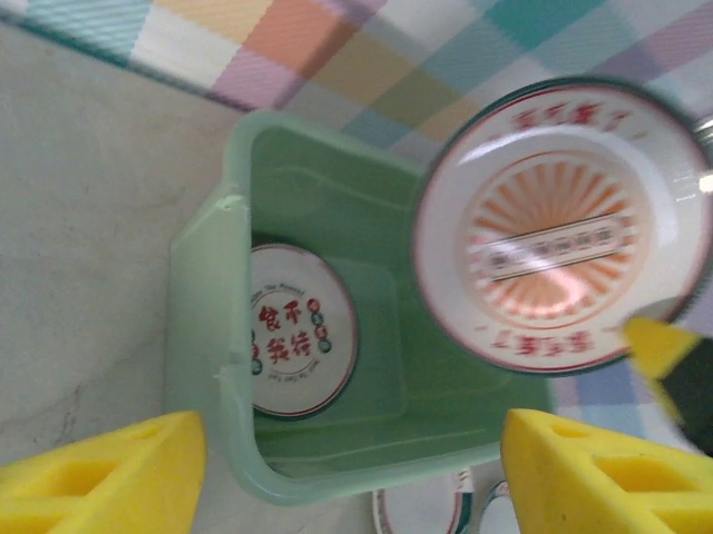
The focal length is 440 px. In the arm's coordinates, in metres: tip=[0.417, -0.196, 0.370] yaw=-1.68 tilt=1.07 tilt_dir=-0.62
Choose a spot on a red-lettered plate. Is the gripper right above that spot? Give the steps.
Red-lettered plate: pixel (303, 310)
Spot straight below the gripper: (50, 455)
Error right in the image ≈ 0.193 m
Error up in the image ≈ 0.146 m
Image right, in the arm's axes = (cos(yaw), sin(yaw)) = (cos(-1.68), sin(-1.68)) = (-0.109, -0.994)
Image up, in the arm's axes = (-sin(yaw), cos(yaw)) = (0.994, -0.109)
Move = error right · image right + error up · image up = 0.193 · (-0.109, -0.994) + 0.146 · (0.994, -0.109) = (0.124, -0.208) m
New position = tip + move = (0.417, -0.196) + (0.124, -0.208) = (0.541, -0.404) m
Distance to move = √(0.124² + (-0.208)²) = 0.242 m
Lined up (within 0.02 m)? 0.242 ≥ 0.02, so no
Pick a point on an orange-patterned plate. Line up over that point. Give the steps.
Orange-patterned plate: pixel (563, 219)
Spot straight below the gripper: (50, 455)
Error right in the image ≈ 0.185 m
Error up in the image ≈ 0.130 m
Image right, in the arm's axes = (cos(yaw), sin(yaw)) = (cos(-1.68), sin(-1.68)) = (-0.109, -0.994)
Image up, in the arm's axes = (-sin(yaw), cos(yaw)) = (0.994, -0.109)
Move = error right · image right + error up · image up = 0.185 · (-0.109, -0.994) + 0.130 · (0.994, -0.109) = (0.109, -0.198) m
New position = tip + move = (0.417, -0.196) + (0.109, -0.198) = (0.526, -0.394) m
Distance to move = √(0.109² + (-0.198)²) = 0.226 m
Already lined up (within 0.02 m)? 0.226 ≥ 0.02, so no
